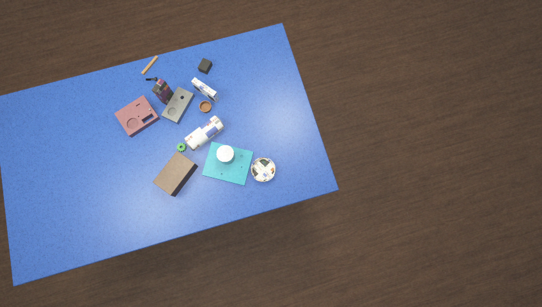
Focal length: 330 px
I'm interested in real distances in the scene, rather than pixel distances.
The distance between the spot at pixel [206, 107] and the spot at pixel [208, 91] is 0.07 m.
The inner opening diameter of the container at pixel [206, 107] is 0.04 m.
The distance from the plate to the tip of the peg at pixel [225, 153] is 0.05 m.
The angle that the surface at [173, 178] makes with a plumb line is 90°.
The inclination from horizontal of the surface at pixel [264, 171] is 0°.
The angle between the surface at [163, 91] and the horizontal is 90°.
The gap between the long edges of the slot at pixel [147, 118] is 0.02 m.
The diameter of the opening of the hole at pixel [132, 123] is 0.04 m.
